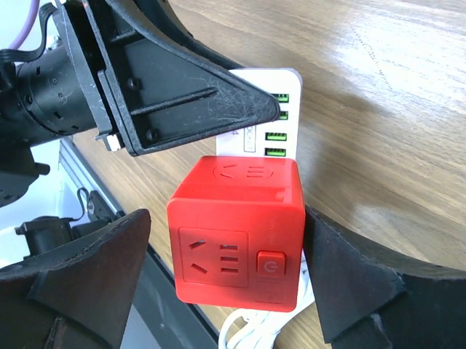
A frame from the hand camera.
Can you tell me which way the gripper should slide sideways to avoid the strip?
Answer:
Left
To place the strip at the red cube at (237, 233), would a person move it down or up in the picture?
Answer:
Down
